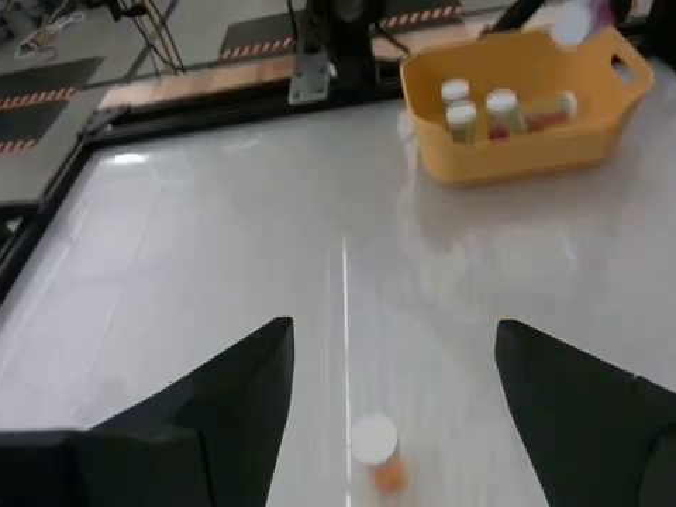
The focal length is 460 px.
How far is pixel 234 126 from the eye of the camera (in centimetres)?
59.2

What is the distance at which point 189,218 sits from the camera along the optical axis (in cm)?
48.8

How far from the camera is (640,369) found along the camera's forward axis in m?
0.292

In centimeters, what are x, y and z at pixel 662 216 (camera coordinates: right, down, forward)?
(27.0, -3.1, 36.6)

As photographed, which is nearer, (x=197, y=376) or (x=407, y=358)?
(x=197, y=376)

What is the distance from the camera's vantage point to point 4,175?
235.1 cm

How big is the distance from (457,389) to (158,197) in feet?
1.279

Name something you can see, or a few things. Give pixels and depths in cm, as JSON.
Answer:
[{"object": "orange bottle", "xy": [378, 451], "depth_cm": 23.5}]

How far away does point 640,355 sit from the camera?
0.297 m

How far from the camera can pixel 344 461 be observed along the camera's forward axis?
11.63 inches

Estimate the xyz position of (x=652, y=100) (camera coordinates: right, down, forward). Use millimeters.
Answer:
(332, -161, 464)

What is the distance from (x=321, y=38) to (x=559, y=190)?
315 millimetres

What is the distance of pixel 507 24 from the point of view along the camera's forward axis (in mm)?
490

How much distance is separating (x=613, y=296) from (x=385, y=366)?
0.178 m

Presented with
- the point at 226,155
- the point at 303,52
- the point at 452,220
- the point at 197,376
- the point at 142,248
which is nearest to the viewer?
the point at 197,376

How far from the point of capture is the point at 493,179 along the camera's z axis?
1.385 feet

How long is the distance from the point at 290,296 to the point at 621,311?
25.6cm

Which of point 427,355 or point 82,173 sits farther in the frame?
point 82,173
